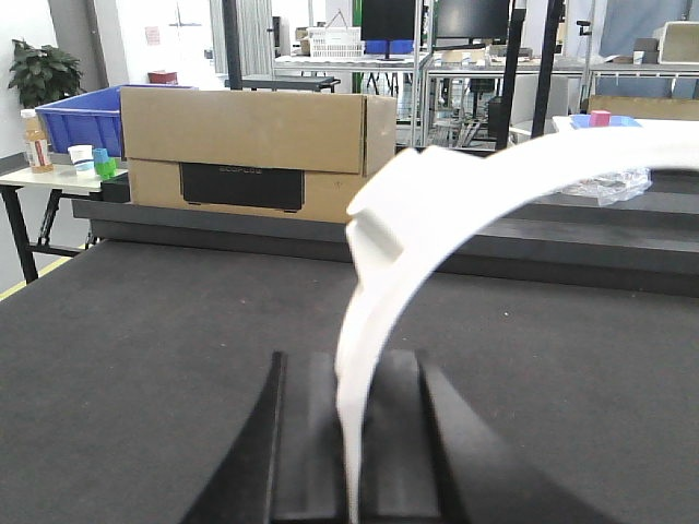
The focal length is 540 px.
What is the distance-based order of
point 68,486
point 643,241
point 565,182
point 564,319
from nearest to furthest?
point 565,182
point 68,486
point 564,319
point 643,241

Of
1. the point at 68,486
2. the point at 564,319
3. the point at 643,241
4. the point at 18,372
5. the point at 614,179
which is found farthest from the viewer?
the point at 614,179

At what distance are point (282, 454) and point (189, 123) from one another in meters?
0.950

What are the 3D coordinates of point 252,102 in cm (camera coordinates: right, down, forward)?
(-16.2, -24.3, 91.7)

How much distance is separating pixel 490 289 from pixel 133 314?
0.552 metres

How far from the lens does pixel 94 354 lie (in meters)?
0.722

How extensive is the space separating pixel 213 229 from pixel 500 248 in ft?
1.675

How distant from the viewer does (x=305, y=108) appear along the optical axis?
2.950 ft

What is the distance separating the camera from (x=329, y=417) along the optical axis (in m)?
0.087

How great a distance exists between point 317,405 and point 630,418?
616 mm

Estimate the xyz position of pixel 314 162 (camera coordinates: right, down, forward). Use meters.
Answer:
(-0.059, -0.142, 0.922)

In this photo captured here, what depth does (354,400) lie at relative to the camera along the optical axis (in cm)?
8.8

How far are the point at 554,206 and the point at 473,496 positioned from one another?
1057 millimetres

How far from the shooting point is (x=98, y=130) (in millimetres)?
1629

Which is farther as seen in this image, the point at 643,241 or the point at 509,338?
the point at 643,241

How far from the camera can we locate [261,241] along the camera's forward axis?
3.236 feet

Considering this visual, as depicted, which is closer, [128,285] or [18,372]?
[18,372]

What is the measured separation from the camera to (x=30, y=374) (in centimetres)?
68.6

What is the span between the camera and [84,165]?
1.603 m

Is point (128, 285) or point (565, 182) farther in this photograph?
point (128, 285)

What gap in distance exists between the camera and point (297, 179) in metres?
0.944

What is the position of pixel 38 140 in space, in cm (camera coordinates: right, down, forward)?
(-93.8, -31.8, 164.7)

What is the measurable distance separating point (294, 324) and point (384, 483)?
0.710m
